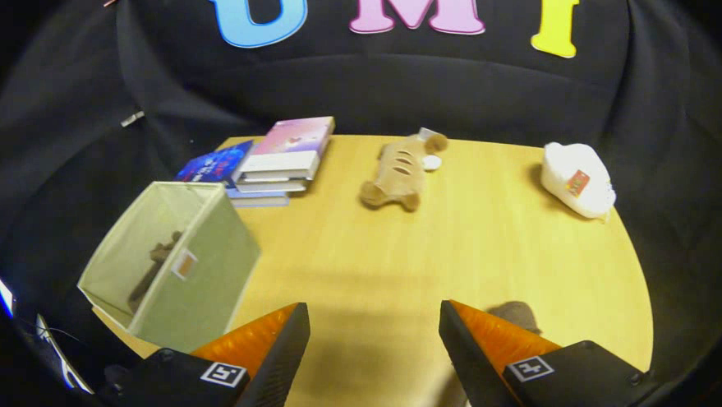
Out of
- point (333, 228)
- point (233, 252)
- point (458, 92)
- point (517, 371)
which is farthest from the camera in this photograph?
point (458, 92)

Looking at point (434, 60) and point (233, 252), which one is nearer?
point (233, 252)

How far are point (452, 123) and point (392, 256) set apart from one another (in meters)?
0.516

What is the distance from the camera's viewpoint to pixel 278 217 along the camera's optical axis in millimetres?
536

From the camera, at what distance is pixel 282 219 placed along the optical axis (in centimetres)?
52.8

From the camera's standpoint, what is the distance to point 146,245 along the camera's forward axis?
0.379 meters

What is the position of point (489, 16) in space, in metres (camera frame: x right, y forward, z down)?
(0.312, 0.458, -0.539)

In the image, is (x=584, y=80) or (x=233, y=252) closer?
(x=233, y=252)

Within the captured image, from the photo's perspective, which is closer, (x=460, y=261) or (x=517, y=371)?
(x=517, y=371)

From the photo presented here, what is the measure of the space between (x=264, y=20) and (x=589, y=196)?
912mm

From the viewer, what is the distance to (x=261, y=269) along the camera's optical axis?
438 mm

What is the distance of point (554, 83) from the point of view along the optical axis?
54.5 cm

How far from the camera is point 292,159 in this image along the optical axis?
523 mm

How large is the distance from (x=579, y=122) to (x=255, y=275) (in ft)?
3.259

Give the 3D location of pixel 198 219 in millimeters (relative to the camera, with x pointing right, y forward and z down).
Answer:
(-213, 307, 25)

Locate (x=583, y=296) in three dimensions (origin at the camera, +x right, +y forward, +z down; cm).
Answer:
(33.5, 28.1, 16.5)

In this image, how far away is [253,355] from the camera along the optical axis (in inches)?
3.34

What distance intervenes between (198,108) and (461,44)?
3.109ft

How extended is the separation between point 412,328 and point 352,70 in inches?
27.48

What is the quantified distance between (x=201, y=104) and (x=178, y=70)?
0.200 meters

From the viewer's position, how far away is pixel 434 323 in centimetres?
32.1

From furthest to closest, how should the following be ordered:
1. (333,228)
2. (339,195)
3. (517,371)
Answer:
(339,195)
(333,228)
(517,371)

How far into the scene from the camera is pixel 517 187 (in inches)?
19.79
